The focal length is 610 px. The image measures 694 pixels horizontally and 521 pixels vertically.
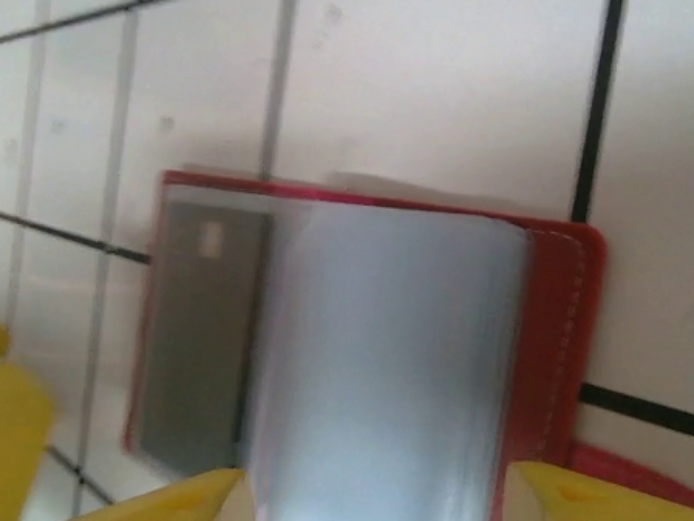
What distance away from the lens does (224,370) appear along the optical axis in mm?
181

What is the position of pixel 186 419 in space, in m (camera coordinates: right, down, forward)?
(-0.051, 0.051, 0.194)

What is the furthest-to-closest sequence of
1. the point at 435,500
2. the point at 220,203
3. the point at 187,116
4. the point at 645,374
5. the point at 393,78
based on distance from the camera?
the point at 187,116, the point at 220,203, the point at 393,78, the point at 435,500, the point at 645,374

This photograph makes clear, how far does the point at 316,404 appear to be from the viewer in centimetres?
15.5

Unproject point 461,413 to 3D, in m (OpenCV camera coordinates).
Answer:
(0.024, 0.032, 0.127)

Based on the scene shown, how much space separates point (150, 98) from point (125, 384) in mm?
112

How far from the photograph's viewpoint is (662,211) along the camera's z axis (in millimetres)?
109

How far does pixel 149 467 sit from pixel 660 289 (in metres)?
0.190

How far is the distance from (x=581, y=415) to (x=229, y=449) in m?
0.104

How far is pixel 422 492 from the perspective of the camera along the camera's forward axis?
13.4cm

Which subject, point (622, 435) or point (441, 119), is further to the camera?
point (441, 119)

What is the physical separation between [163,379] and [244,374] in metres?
0.046

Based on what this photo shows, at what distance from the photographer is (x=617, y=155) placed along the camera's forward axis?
0.115 m

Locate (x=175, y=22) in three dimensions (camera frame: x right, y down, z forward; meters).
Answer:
(-0.063, -0.088, 0.229)

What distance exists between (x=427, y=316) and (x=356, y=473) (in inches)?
1.71

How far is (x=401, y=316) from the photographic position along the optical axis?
139 millimetres

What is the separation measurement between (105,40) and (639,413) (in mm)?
254

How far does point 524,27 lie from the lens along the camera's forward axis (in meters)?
0.130

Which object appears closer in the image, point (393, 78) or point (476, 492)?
point (476, 492)

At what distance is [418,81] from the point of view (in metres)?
0.149

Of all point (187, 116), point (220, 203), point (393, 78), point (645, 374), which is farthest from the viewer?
point (187, 116)

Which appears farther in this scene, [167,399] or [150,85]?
[150,85]

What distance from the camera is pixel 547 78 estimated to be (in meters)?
0.126
